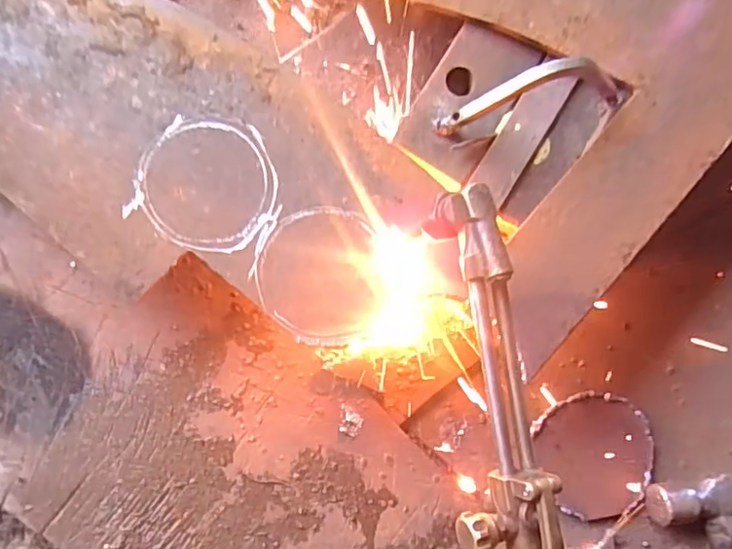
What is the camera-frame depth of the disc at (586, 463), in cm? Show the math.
Opposite edges: (591, 391), (591, 522)
True size across the view ≈ 10.6 cm
Apparent size = 522 - 391 = 131 px
Focal length ≈ 580 px
Distance = focal length · true size / apparent size = 580 · 10.6 / 131 = 46.9 cm
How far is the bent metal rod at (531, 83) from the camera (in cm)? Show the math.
Opposite edges: (434, 123), (619, 90)
True size across the view ≈ 12.5 cm
Apparent size = √((619 - 434)² + (123 - 90)²) = 188 px
Distance = focal length · true size / apparent size = 580 · 12.5 / 188 = 38.6 cm
